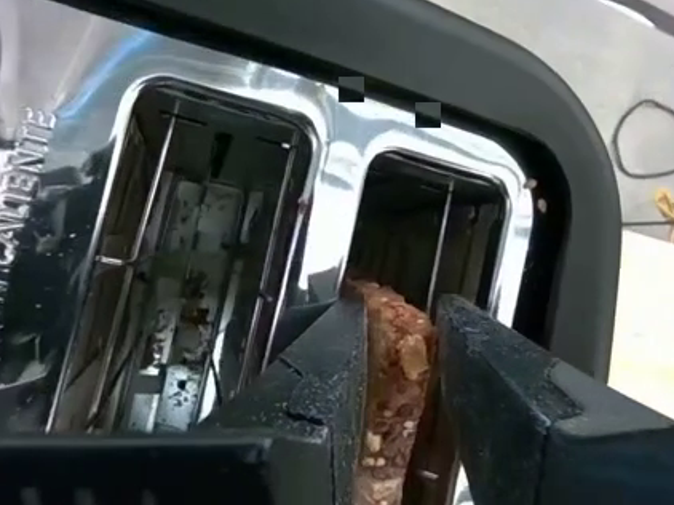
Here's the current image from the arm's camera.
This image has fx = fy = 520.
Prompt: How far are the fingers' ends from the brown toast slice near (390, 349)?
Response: Roughly 0.007 metres

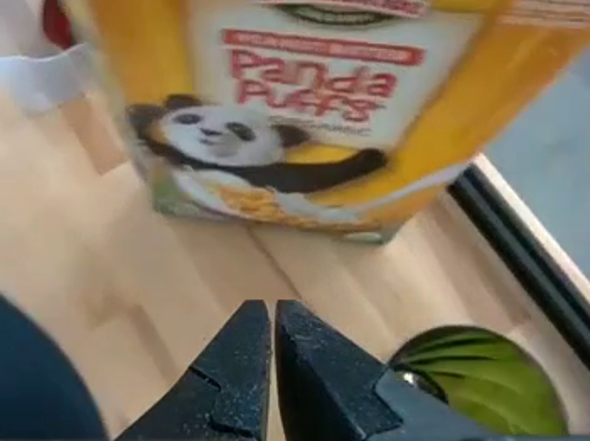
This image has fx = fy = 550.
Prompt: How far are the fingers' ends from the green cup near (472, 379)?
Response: Roughly 0.183 metres

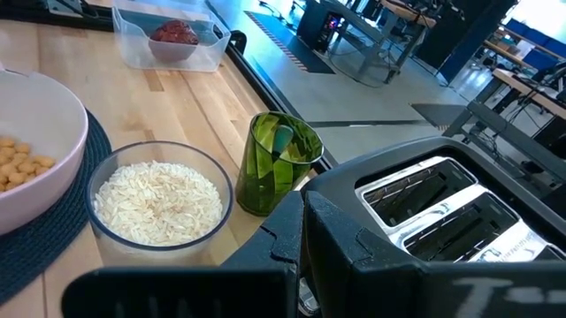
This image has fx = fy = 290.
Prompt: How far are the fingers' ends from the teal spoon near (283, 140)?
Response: Roughly 0.185 metres

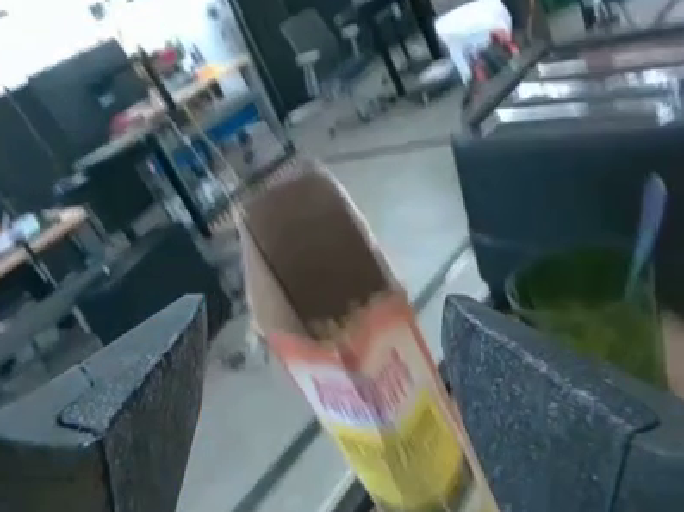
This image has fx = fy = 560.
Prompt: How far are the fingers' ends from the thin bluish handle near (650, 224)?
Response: Roughly 0.329 metres

